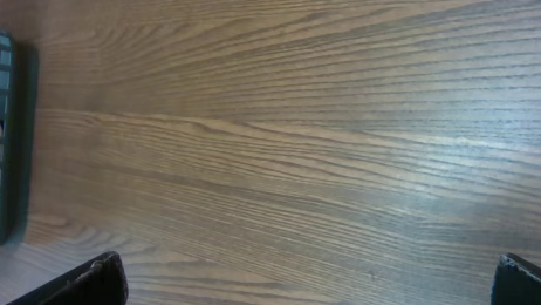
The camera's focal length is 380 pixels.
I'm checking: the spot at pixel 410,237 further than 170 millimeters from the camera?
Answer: Yes
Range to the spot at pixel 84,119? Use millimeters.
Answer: 584 millimeters
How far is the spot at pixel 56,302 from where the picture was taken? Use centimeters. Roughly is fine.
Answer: 8 centimeters
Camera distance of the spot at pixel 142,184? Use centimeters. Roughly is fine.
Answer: 51 centimeters
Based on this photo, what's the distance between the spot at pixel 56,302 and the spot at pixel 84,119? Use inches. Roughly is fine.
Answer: 22 inches
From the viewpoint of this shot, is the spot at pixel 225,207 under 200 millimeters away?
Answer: No
